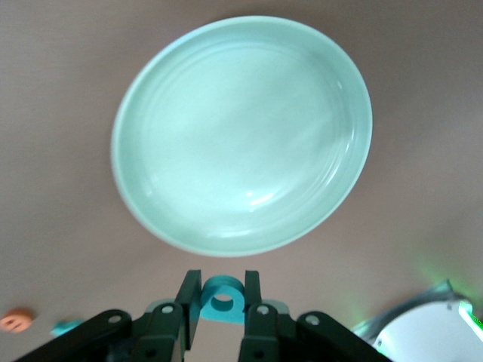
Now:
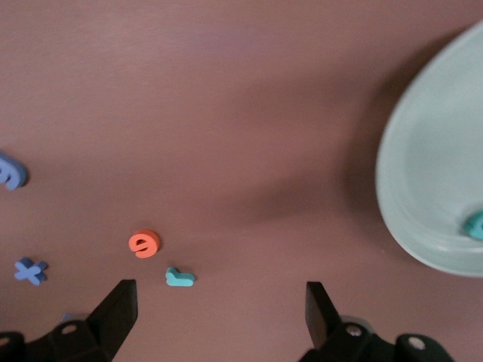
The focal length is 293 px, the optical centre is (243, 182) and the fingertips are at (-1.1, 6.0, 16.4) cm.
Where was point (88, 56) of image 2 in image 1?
out of view
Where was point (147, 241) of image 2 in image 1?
[17, 318]
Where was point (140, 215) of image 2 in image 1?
[3, 302]
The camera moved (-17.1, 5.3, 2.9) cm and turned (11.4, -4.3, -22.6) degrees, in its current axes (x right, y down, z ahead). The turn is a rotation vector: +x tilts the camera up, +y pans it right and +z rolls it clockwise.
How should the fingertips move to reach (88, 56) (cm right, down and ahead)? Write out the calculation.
In image 1: out of view, so can't triangulate
Estimated depth ≈ 20.6 cm
Right of the camera ≈ -11.0 cm
Down from the camera ≈ -9.0 cm
Offset = (right, down, depth) − fingertips = (-11.0, -9.0, 20.6) − (-1.1, 6.0, 16.4) = (-9.9, -15.0, 4.2) cm
Between the fingers? no
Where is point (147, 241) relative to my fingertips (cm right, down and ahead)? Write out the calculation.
In image 1: (17, 318)
Lens distortion: small
With the camera's turn undone = (17, 318) rotated by (-11.4, 4.3, 22.6) degrees = (-13, 283)
Shift in x = -13 − 147 = -160 px
Pixels from centre = -13 − 243 = -256 px
Depth = (focal length × move right − pixels from centre × move ahead) ÷ shift = (293 × (-17.1) − (-256) × 2.9) ÷ (-160) = (-5010.3 − (-742.4)) ÷ (-160) = -4267.9 ÷ (-160) = 26.7 cm
Right of the camera = (x − centre x) × depth ÷ focal length = (147 − 243) × 26.7 ÷ 293 = -8.7 cm
Down from the camera = (y − centre y) × depth ÷ focal length = (241 − 182) × 26.7 ÷ 293 = 5.4 cm
Offset = (right, down, depth) − fingertips = (-8.7, 5.4, 26.7) − (-1.1, 6.0, 16.4) = (-7.6, -0.6, 10.3) cm
Between the fingers? no
